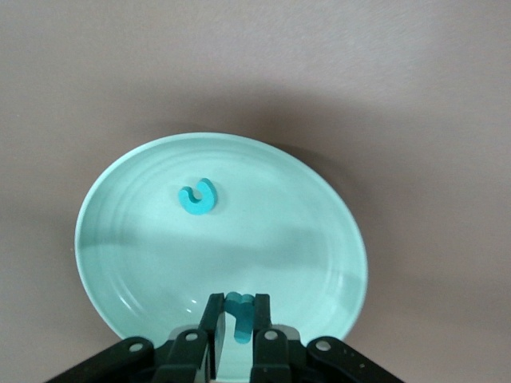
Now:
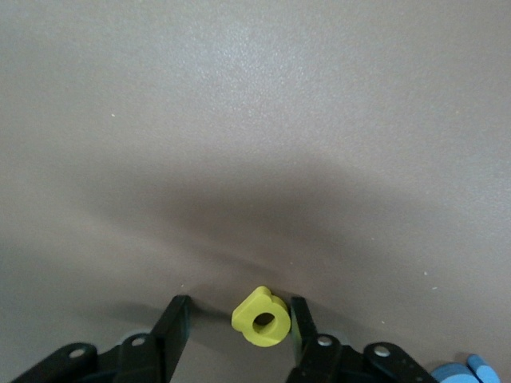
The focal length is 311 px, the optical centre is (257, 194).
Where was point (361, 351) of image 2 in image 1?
on the gripper
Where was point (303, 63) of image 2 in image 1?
out of view
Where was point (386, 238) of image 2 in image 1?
out of view
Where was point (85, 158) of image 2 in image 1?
out of view
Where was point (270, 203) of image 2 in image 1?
out of view
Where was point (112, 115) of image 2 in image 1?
out of view
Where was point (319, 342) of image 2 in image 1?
on the gripper
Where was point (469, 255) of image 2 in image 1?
out of view
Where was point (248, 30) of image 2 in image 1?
out of view
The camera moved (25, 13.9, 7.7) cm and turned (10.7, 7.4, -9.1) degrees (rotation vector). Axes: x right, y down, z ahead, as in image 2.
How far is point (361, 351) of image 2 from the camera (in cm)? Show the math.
Match in image 1: it moves with the camera, so can't triangulate
Depth by eye ≈ 15.7 cm
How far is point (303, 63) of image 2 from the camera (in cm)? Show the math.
Match in image 1: out of view, so can't triangulate
Depth by eye ≈ 13.3 cm
